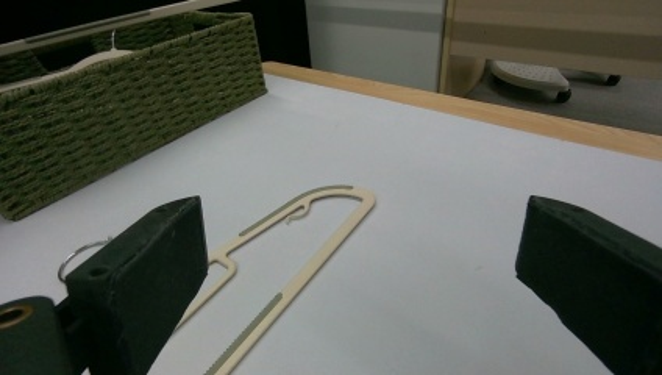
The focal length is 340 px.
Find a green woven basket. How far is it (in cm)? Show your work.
Position in the image: (86, 121)
Endpoints: (99, 63), (146, 153)
Apparent size = sqrt((146 - 99)^2 + (153 - 63)^2) = 102 px
Physical size: about 11.6 cm
Depth = focal length * physical size / apparent size = 340 * 11.6 / 102 = 38.7 cm
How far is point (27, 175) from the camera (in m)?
0.357
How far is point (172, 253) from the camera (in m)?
0.074
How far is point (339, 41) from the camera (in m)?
1.630
